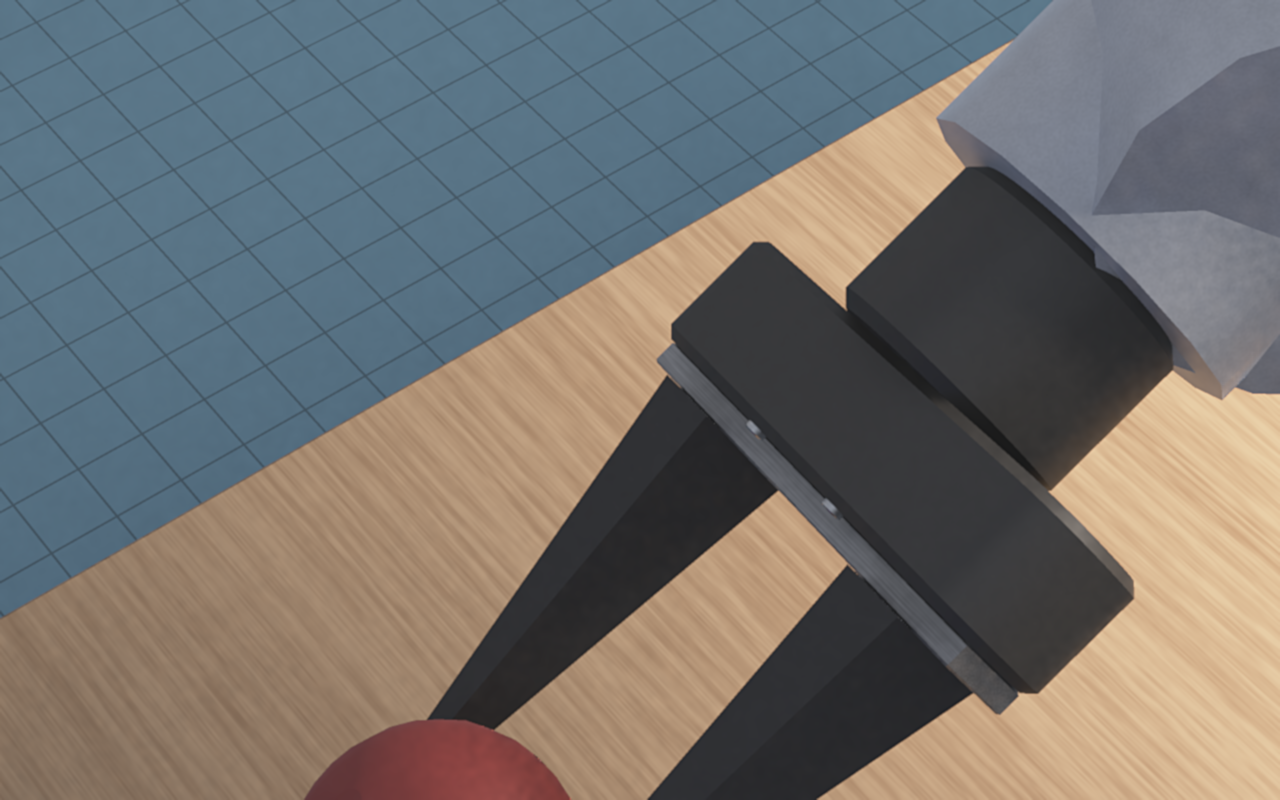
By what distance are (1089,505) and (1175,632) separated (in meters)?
0.05

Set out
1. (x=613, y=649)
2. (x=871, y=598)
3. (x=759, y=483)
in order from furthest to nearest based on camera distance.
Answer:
(x=613, y=649)
(x=759, y=483)
(x=871, y=598)

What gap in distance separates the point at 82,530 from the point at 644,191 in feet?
1.35

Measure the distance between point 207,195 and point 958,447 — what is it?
1.21m

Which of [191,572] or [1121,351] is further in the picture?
[191,572]

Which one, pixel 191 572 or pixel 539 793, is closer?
pixel 539 793

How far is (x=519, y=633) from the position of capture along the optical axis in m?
0.58

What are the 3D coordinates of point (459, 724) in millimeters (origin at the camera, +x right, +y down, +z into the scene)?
(-37, 67, 552)

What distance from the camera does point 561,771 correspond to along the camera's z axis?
0.71 meters

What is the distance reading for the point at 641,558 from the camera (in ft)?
1.90

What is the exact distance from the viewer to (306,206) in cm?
166.6

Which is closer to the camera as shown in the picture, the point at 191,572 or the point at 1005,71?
the point at 1005,71

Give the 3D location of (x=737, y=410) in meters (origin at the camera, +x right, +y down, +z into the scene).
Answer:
(0.021, 0.002, 0.572)

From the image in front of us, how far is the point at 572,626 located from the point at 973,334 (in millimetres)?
116

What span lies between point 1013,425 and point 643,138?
3.930 feet

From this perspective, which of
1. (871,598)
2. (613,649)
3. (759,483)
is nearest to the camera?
(871,598)

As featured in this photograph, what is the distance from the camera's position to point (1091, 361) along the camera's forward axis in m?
0.53

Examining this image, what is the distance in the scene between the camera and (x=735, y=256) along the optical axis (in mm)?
825

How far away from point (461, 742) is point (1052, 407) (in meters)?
0.14

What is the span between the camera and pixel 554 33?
1.77m

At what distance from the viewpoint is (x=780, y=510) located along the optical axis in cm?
76.4

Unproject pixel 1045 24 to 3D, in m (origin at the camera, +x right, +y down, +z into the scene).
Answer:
(0.081, -0.075, 0.539)

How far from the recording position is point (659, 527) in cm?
57.8
